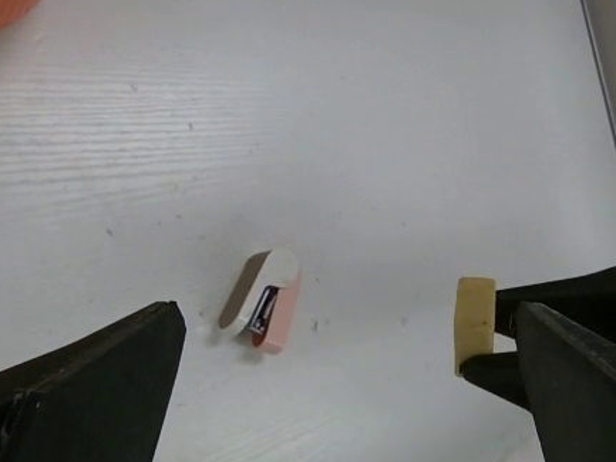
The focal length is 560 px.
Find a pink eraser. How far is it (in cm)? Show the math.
Position in the image: (275, 337)
Edges: (262, 351), (300, 285)
Size in the image = √((300 − 262)² + (351 − 285)²) = 76 px
Physical size ≈ 5.0 cm
Depth = focal length × physical size ÷ size in the image = 560 × 5.0 ÷ 76 = 36.8 cm
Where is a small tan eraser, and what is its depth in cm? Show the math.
Position in the image: (474, 309)
Edges: (472, 356), (476, 277)
Size in the image = √((476 − 472)² + (356 − 277)²) = 79 px
Physical size ≈ 2.6 cm
Depth = focal length × physical size ÷ size in the image = 560 × 2.6 ÷ 79 = 18.4 cm
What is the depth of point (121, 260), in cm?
32.4
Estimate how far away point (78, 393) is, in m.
0.098
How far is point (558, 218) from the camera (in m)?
0.648
